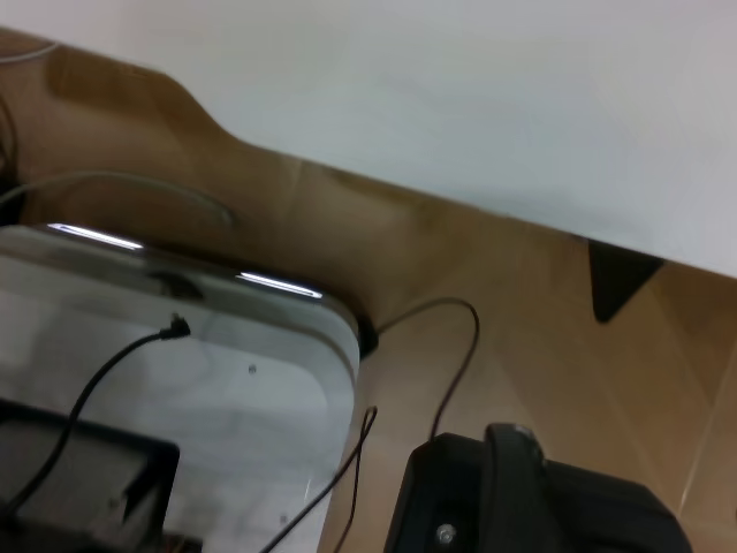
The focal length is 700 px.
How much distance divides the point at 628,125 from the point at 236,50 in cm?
22.1

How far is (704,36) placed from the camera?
0.385 metres

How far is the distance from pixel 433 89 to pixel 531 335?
59.2 cm

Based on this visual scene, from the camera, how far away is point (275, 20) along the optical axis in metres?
0.386

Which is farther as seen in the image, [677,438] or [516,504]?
[677,438]

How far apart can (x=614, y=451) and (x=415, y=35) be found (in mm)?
734

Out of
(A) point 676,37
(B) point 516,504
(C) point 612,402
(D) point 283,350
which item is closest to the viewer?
(B) point 516,504

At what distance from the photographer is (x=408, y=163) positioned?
398 millimetres

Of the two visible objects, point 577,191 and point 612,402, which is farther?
point 612,402

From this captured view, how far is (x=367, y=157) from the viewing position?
1.304 ft

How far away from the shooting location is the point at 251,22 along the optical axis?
15.20 inches

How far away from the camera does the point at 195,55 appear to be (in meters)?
0.389

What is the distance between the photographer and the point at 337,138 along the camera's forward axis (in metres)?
0.395

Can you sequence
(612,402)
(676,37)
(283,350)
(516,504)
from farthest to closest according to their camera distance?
(612,402), (283,350), (676,37), (516,504)

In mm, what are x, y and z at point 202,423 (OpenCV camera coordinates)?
(-157, 139, 692)

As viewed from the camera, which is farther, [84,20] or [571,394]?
[571,394]

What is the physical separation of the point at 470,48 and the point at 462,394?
0.619 m

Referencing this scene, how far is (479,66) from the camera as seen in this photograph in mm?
389

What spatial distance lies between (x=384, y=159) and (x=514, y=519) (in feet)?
1.054

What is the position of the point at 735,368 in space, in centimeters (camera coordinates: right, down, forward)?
(48.5, 11.1, 92.0)

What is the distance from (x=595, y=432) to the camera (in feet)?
3.092

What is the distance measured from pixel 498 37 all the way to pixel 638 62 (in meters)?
0.079

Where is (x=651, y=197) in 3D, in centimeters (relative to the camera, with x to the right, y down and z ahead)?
(16.4, -4.8, 40.0)
